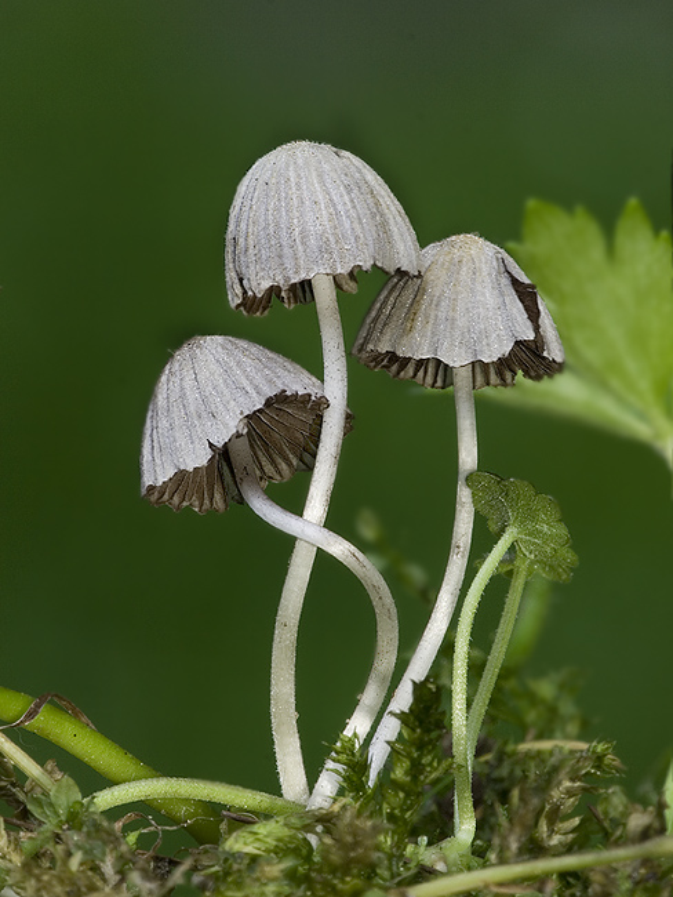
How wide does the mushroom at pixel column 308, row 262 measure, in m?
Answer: 0.010 m.
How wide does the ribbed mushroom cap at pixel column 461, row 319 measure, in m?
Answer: 0.010 m.
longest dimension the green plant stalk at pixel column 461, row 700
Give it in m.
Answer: 0.017 m.
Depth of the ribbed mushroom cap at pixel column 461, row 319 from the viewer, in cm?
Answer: 7.1 cm.
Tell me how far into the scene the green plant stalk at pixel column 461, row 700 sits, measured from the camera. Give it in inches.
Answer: 2.7 in.
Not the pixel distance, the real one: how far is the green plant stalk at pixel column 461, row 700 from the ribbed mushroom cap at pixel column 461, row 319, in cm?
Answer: 2.0 cm.
